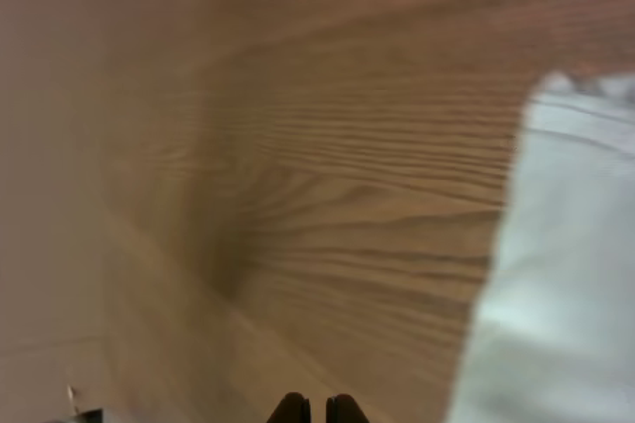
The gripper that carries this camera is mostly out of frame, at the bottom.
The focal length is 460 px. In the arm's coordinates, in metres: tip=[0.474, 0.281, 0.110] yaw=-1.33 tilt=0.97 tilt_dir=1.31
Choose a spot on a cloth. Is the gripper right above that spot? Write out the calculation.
Cloth: at (609, 415)
Spot straight below the gripper: (562, 344)
Error right in the image: about 0.015 m
Error up in the image: about -0.021 m
Image right, in the arm's axes = (cos(yaw), sin(yaw)) = (cos(-1.33), sin(-1.33)) = (0.238, -0.971)
Image up, in the arm's axes = (-sin(yaw), cos(yaw)) = (0.971, 0.238)
Move = error right * image right + error up * image up = 0.015 * (0.238, -0.971) + (-0.021) * (0.971, 0.238) = (-0.017, -0.020) m
New position = tip + move = (0.474, 0.281) + (-0.017, -0.020) = (0.457, 0.261) m
Distance to move = sqrt((-0.017)^2 + (-0.020)^2) = 0.026 m
Lined up (within 0.02 m)? 0.026 >= 0.02, so no
